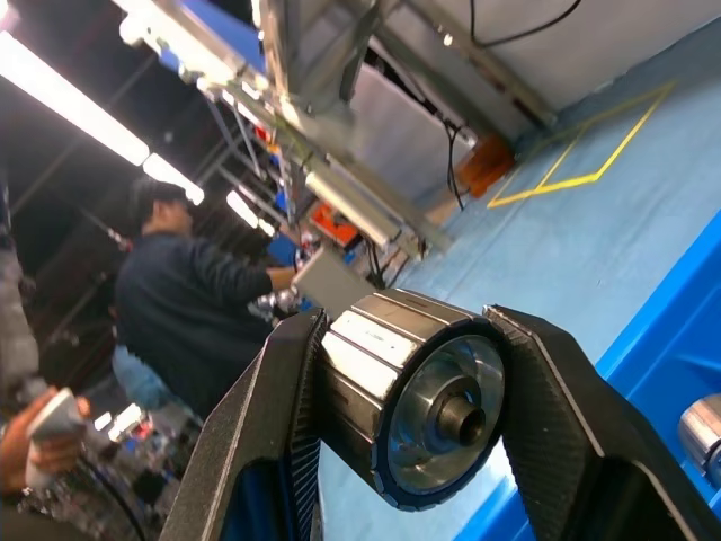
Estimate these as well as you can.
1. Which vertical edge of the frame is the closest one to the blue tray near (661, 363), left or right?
right
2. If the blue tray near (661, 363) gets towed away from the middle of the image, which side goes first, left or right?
right
